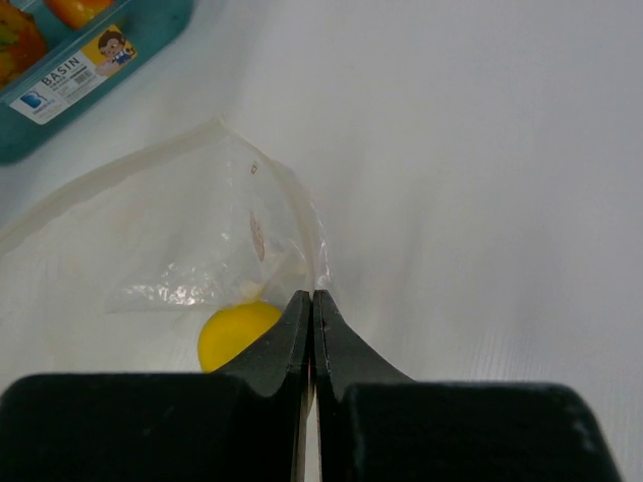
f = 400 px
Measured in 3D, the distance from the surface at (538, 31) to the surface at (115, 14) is 38.8 centimetres.
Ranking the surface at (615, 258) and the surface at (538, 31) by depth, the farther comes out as the surface at (538, 31).
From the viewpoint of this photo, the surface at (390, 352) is 31.0 centimetres away.
